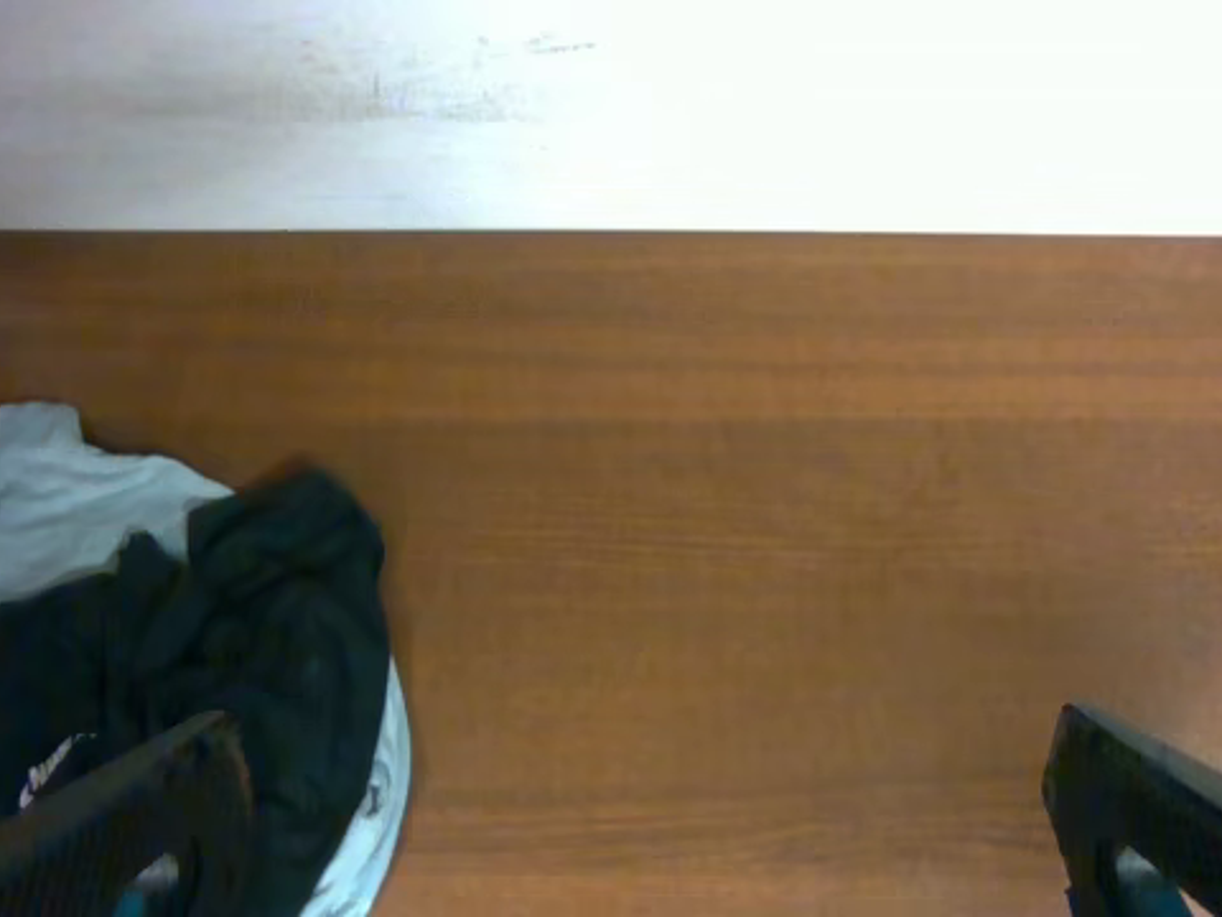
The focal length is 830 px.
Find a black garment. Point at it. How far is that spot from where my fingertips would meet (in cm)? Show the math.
Where the fingertips would meet: at (646, 752), depth ≈ 9.5 cm
Black garment: at (161, 640), depth ≈ 46.4 cm
Ahead = object depth − fingertip depth = 46.4 − 9.5 = 36.9 cm
Right of the fingertips ≈ -27.8 cm
Down from the fingertips ≈ 6.9 cm
Total distance = √(ahead² + right² + down²) = √(36.9² + (-27.8)² + 6.9²) = 46.7 cm
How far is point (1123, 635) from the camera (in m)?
0.52
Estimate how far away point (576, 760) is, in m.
0.49
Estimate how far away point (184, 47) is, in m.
0.45
